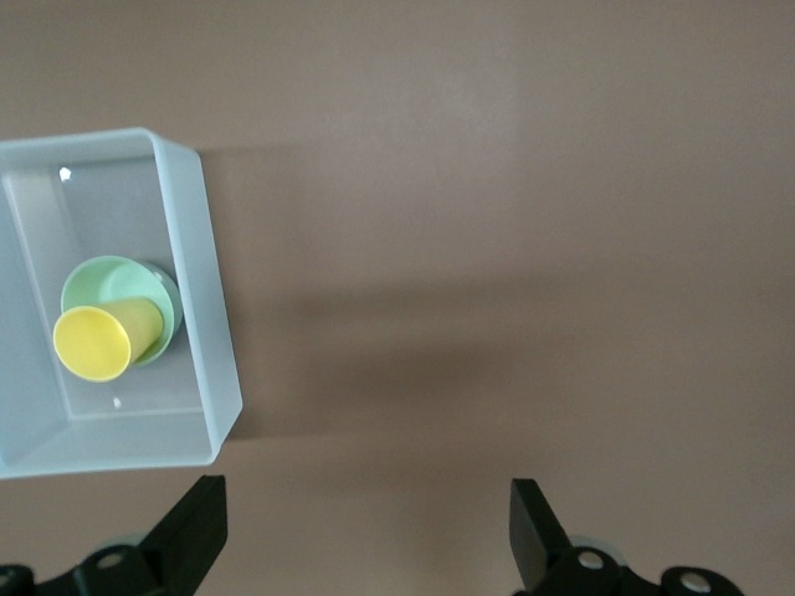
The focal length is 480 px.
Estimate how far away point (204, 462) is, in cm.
47.5
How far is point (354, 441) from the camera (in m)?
0.584
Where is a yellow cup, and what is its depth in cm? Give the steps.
Position in the image: (97, 340)
Opposite edges: (103, 303), (115, 378)
Size in pixels = sqrt((115 - 103)^2 + (378 - 303)^2) = 76 px
Actual size ≈ 7.5 cm
Distance = focal length * actual size / size in pixels = 480 * 7.5 / 76 = 47.4 cm
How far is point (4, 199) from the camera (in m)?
0.524
